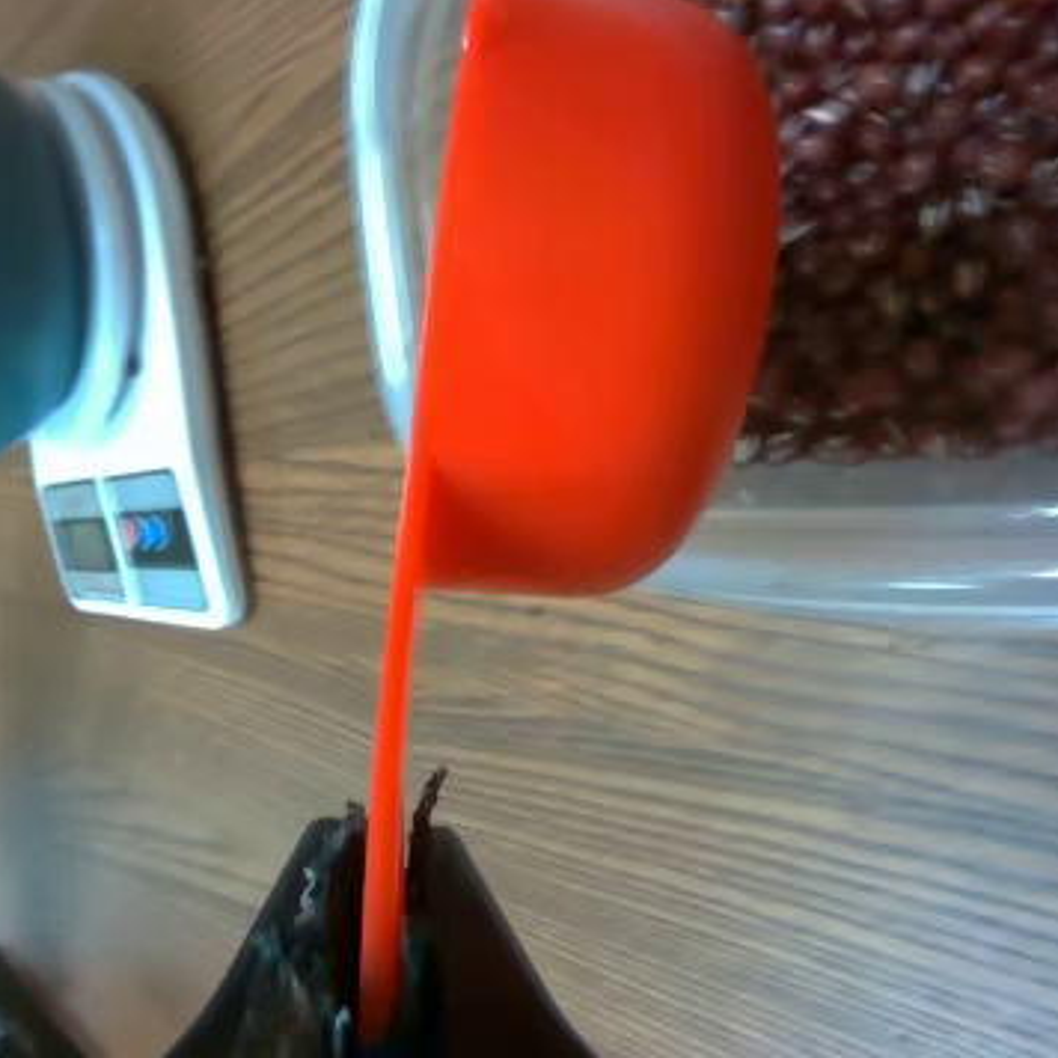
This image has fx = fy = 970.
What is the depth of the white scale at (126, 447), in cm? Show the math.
True size ≈ 20.8 cm
Edge pixels: (75, 76), (151, 618)
Size in the image = √((151 - 75)² + (618 - 76)²) = 547 px
Depth = focal length × true size / size in the image = 970 × 20.8 / 547 = 36.9 cm
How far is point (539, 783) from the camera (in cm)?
25.7
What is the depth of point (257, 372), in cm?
33.8
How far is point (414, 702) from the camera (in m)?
0.295
